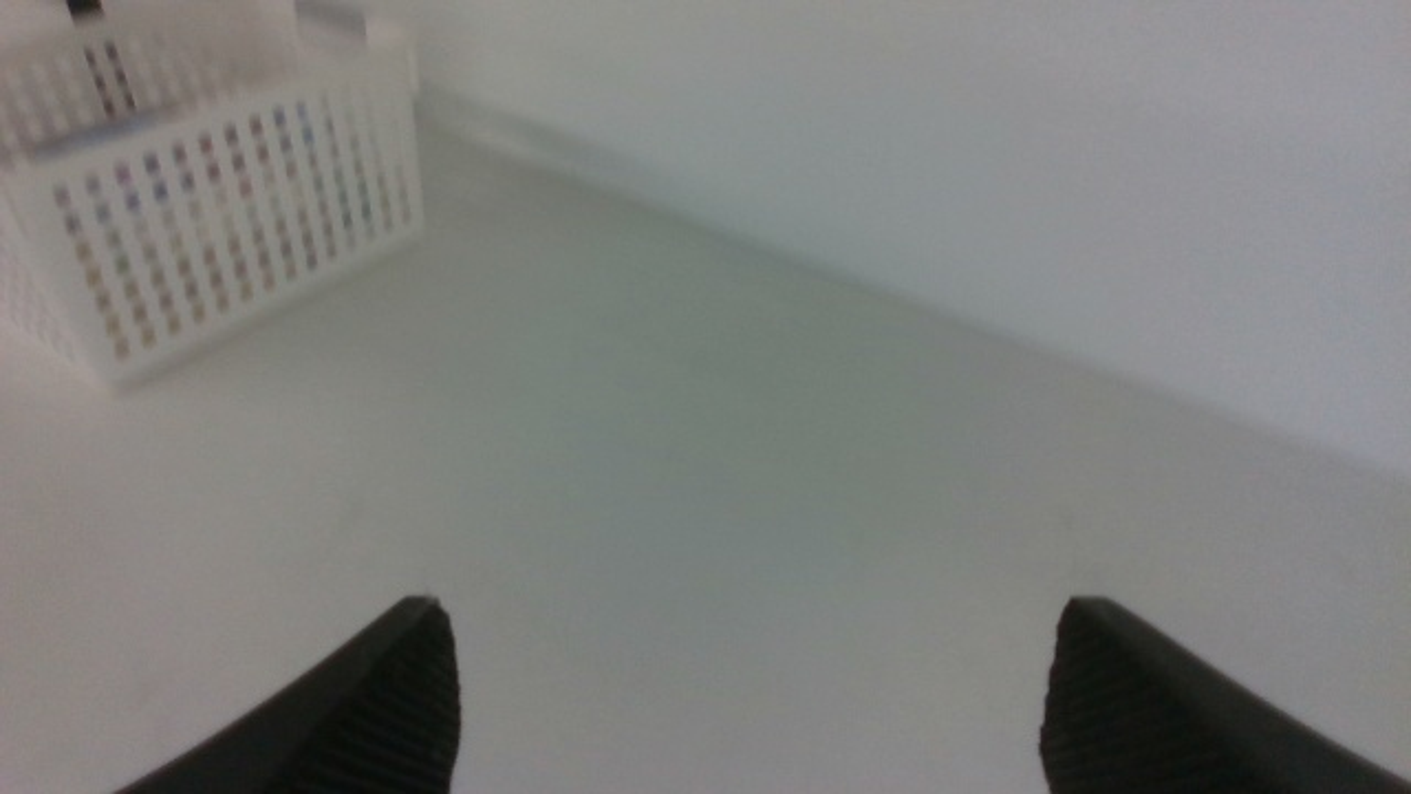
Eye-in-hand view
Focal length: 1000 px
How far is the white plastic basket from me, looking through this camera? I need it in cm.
53 cm
